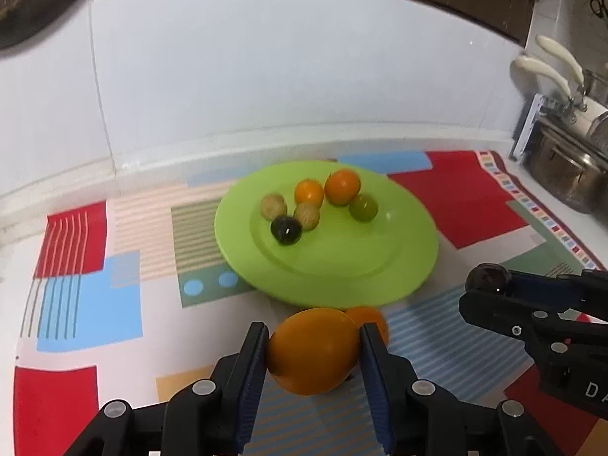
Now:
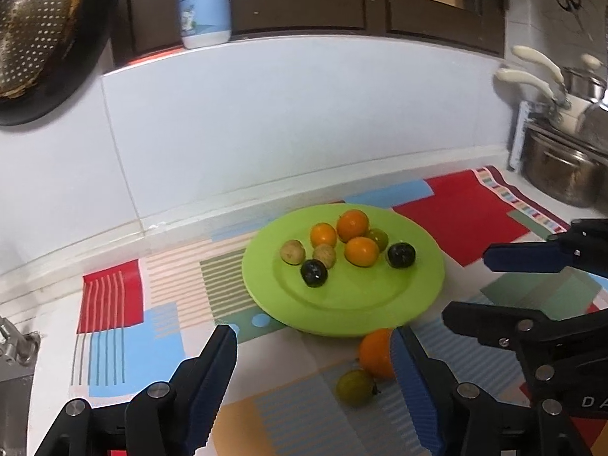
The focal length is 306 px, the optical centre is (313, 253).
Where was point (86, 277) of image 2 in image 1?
[50, 217]
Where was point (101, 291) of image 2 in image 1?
[63, 233]
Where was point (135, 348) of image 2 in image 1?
[90, 299]
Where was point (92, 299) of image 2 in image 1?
[53, 241]
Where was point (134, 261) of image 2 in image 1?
[101, 202]
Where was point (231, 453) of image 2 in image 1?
hidden
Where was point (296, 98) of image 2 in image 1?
[300, 43]
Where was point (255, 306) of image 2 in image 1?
[223, 263]
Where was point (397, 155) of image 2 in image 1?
[399, 122]
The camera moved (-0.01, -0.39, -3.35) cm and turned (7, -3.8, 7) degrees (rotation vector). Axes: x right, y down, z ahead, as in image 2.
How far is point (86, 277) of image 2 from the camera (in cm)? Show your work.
In image 1: (50, 217)
Lens distortion: too large to triangulate
Depth by eye ~ 31.7 cm
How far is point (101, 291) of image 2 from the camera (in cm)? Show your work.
In image 1: (63, 233)
Lens distortion: too large to triangulate
Depth by eye ~ 31.0 cm
